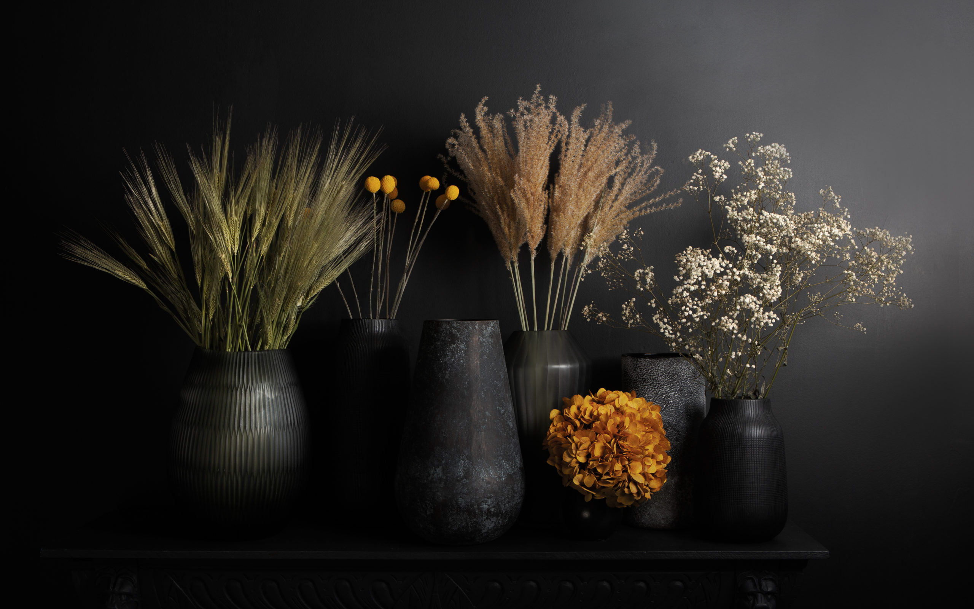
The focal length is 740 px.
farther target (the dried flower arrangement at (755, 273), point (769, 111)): Point (769, 111)
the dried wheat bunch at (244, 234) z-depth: 116.3 cm
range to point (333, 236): 109.2 cm
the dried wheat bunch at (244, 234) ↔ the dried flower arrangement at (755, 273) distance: 78.0 cm
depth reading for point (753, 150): 127.7 cm
